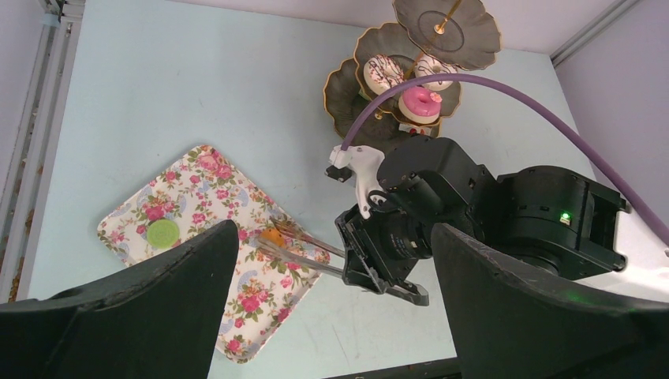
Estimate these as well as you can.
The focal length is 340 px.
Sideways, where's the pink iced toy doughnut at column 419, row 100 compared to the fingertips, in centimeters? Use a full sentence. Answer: I need to move sideways to line up with the pink iced toy doughnut at column 419, row 100, and the move is 13.7 centimeters right.
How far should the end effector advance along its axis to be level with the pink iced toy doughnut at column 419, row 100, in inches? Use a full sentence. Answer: The axial distance from the jaws to the pink iced toy doughnut at column 419, row 100 is 14.8 inches.
